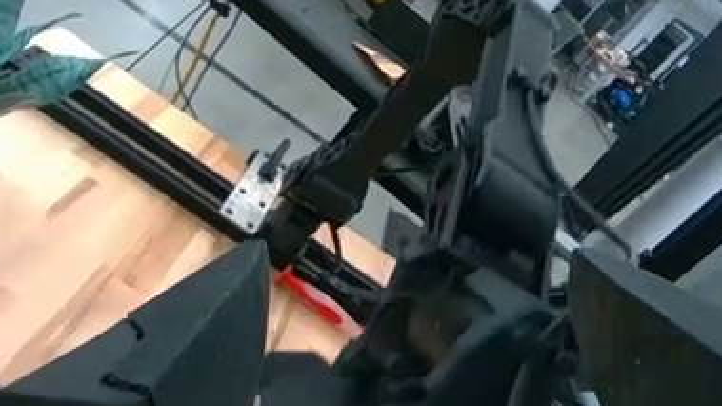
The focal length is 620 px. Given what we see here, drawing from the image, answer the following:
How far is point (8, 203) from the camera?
58.4cm

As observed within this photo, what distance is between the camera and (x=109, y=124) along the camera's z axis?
0.738 m

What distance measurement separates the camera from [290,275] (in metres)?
0.737

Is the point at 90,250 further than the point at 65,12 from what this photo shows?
No

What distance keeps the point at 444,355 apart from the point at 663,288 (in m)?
0.216

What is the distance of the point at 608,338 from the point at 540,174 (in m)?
0.293

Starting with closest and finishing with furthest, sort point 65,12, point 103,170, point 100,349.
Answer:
point 100,349 < point 103,170 < point 65,12

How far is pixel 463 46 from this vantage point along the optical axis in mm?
550

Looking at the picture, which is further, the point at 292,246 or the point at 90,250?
the point at 292,246

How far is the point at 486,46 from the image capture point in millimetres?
486

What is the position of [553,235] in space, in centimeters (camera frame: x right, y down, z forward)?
(11.3, 1.9, 36.3)

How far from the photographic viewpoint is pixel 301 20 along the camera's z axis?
3.334ft

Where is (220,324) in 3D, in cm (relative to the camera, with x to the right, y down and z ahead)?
(-1.8, 1.5, 7.9)

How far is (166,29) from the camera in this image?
281.8 cm

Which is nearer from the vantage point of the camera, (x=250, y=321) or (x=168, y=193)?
(x=250, y=321)

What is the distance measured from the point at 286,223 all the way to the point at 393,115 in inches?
7.79

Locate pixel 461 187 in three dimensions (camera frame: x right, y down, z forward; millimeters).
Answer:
(58, -9, 353)

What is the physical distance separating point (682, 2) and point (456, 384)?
4.641m

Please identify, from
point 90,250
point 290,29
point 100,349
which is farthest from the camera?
point 290,29

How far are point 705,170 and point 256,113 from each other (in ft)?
9.239

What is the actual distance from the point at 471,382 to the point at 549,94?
0.789 feet

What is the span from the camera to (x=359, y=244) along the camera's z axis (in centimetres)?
88.1

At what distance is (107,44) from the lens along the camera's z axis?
2.443 m
